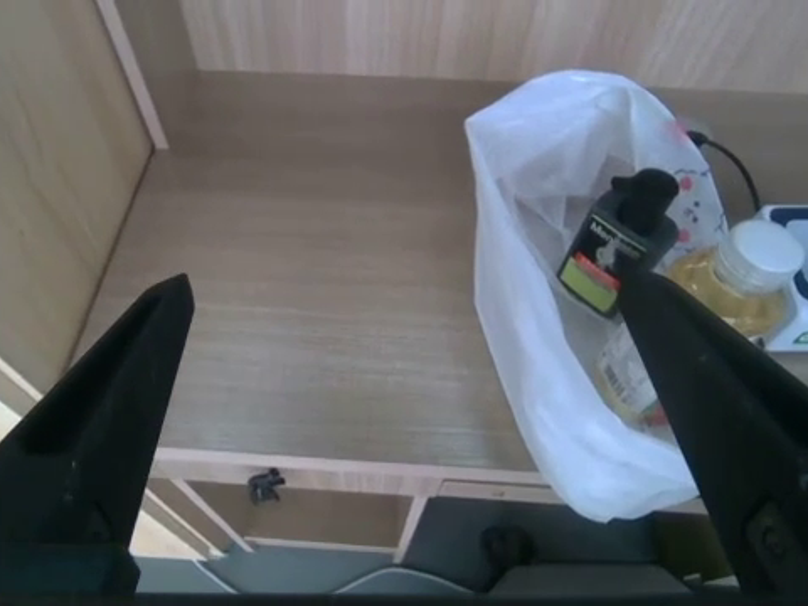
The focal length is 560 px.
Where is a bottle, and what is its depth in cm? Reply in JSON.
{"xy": [627, 236], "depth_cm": 40.7}
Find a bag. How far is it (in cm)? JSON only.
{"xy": [578, 128], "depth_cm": 48.6}
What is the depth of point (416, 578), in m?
1.001
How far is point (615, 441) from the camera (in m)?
0.320
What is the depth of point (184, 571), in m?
1.004
